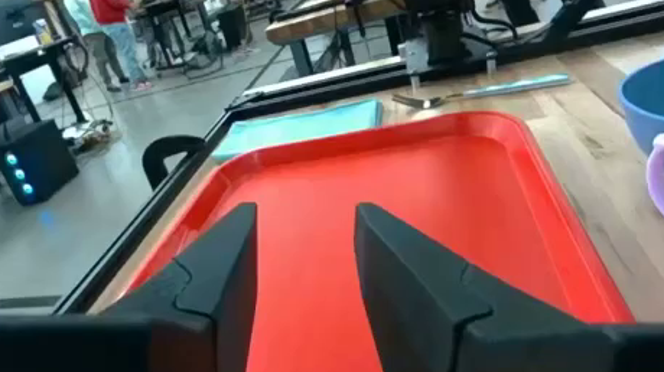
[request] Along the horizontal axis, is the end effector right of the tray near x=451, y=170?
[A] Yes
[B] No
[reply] [B]
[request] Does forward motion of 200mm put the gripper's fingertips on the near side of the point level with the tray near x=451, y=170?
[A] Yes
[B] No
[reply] [A]
